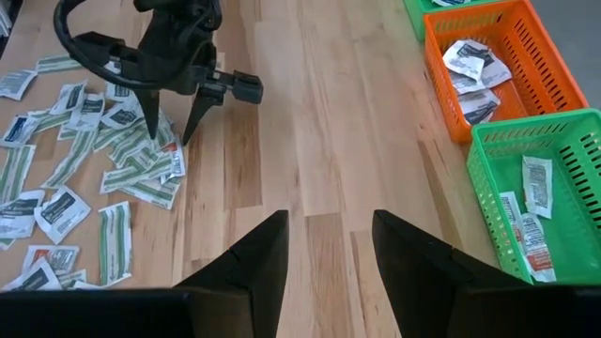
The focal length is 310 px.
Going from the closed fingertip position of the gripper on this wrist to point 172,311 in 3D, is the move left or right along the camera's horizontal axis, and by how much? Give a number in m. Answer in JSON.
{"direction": "left", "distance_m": 0.026}

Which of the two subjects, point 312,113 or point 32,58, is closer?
point 312,113

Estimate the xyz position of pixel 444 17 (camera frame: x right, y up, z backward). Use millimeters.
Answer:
(155, 170, -337)

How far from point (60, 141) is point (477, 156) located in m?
0.491

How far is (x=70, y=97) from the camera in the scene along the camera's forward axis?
0.417m

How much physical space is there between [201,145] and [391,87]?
0.240 meters

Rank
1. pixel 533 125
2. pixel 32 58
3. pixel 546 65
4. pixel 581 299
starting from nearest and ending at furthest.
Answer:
pixel 581 299 < pixel 533 125 < pixel 546 65 < pixel 32 58

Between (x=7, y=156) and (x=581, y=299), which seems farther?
(x=7, y=156)

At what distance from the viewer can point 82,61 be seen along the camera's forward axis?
10.81 inches

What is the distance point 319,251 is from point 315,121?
0.151 metres

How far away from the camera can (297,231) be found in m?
0.314

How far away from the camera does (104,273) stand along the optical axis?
316 mm

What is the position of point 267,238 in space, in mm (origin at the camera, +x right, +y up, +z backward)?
(-10, -18, -80)

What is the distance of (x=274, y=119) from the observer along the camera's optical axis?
370 mm

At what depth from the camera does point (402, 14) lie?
414 millimetres

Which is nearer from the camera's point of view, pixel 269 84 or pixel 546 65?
pixel 546 65

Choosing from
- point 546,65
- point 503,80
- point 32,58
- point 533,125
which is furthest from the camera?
point 32,58

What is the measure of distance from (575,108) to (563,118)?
0.087 ft

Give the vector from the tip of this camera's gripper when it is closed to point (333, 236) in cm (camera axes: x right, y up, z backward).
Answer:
(1.7, -4.9, -19.9)

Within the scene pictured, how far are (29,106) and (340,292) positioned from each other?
0.485 metres

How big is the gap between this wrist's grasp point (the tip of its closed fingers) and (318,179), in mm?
225

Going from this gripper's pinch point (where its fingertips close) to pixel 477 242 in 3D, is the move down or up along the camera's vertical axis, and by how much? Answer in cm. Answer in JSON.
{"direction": "down", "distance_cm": 5.2}

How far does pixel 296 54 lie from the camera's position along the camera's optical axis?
1.335ft

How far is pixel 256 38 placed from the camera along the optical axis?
16.77 inches

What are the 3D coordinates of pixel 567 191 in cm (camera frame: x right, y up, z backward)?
(25.3, -2.1, -29.2)

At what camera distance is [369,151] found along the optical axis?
1.116ft

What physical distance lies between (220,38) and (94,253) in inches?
12.54
